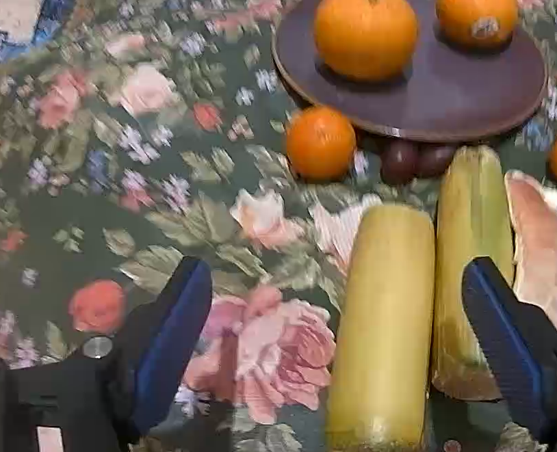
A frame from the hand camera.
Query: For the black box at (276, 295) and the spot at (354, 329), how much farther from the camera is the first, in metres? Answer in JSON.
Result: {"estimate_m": null}
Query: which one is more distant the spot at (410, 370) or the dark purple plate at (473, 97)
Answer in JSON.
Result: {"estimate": "dark purple plate at (473, 97)"}
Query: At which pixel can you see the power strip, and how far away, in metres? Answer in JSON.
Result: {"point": null, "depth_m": null}
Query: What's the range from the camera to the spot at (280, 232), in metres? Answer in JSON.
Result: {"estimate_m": 0.204}
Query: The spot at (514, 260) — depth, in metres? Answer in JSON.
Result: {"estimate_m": 0.154}
